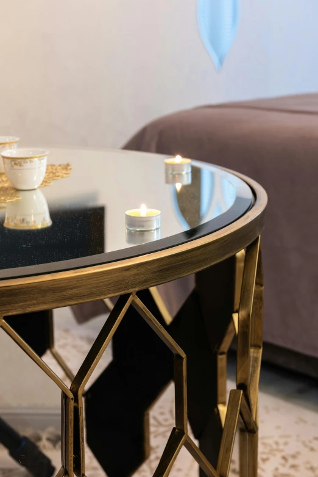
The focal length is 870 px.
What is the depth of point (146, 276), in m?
0.899
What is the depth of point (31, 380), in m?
1.348
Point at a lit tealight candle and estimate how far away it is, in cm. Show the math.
Pixel: (143, 219)
Endpoints: (126, 219), (159, 218)
Size in the image = √((159 − 126)² + (219 − 218)²) = 33 px
Actual size ≈ 3.8 cm
Depth = focal length × actual size ÷ size in the image = 870 × 3.8 ÷ 33 = 100.2 cm
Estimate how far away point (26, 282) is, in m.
0.843
